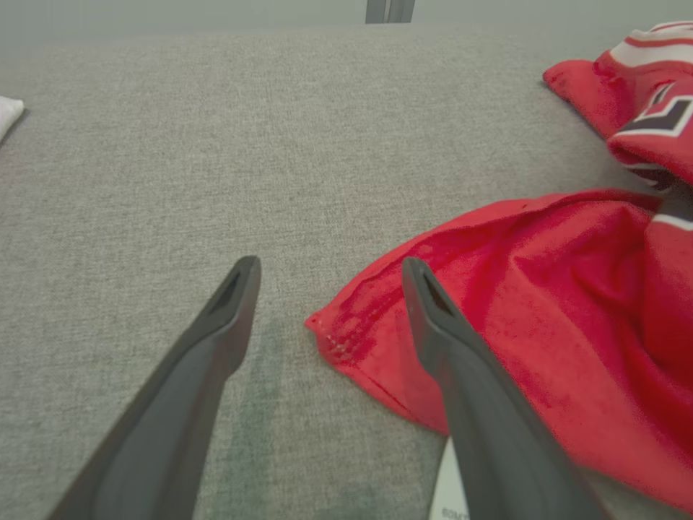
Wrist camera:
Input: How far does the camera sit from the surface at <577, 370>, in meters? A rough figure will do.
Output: approx. 0.12 m
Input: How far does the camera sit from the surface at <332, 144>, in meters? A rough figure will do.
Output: approx. 0.18 m
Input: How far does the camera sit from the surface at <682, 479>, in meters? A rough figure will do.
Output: approx. 0.10 m
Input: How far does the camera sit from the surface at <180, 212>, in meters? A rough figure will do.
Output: approx. 0.15 m
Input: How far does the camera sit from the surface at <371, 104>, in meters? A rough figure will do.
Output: approx. 0.21 m
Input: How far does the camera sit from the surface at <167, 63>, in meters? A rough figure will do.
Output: approx. 0.23 m
